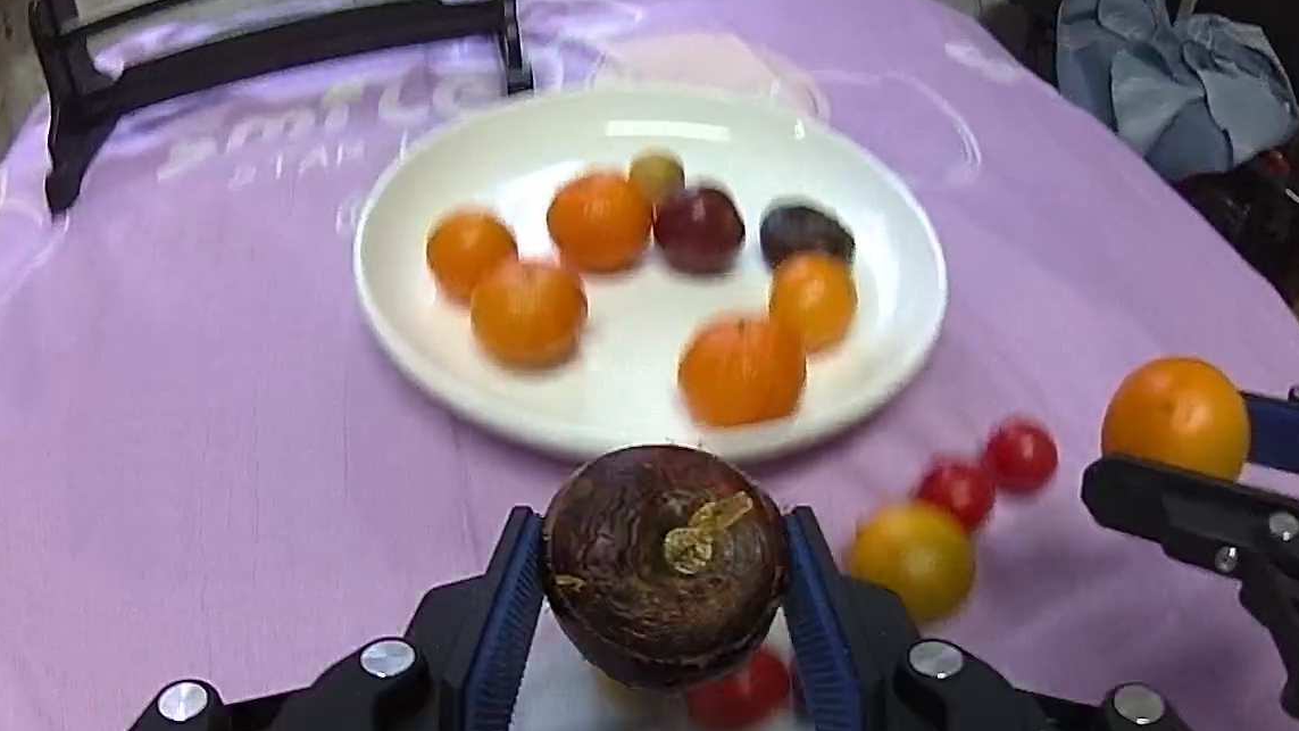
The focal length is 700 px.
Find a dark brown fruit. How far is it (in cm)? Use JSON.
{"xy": [666, 553], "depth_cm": 10.3}
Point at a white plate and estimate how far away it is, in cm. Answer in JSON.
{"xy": [508, 158], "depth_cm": 34.9}
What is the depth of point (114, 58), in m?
0.453
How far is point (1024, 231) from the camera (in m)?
0.355
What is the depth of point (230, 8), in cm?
85.3
